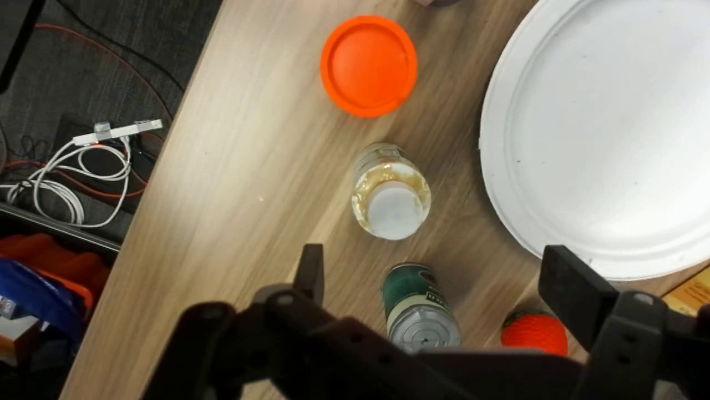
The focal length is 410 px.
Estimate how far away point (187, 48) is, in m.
1.292
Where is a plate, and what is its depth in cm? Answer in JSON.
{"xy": [595, 142], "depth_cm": 27.8}
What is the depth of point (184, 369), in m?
0.088
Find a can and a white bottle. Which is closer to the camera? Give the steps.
Can: at (422, 326), depth ≈ 24.6 cm
White bottle: at (390, 192), depth ≈ 19.0 cm
Comparison: 19.0 < 24.6
Closer: white bottle
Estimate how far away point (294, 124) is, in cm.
27.4
